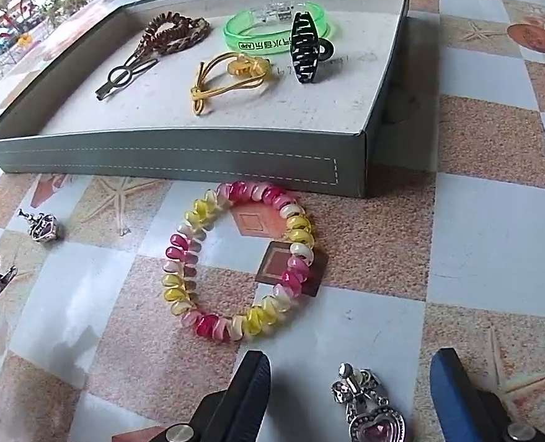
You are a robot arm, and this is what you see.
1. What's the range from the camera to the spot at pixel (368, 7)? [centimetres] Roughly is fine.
Approximately 27 centimetres.
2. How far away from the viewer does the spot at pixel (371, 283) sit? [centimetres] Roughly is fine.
Its depth is about 14 centimetres.
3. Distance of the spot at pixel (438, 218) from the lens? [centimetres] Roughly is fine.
I'd estimate 15 centimetres.
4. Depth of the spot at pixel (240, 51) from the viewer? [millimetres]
Around 250 millimetres.
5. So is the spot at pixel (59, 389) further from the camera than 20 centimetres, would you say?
no
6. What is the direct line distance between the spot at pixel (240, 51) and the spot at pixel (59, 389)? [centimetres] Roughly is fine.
That's roughly 23 centimetres.
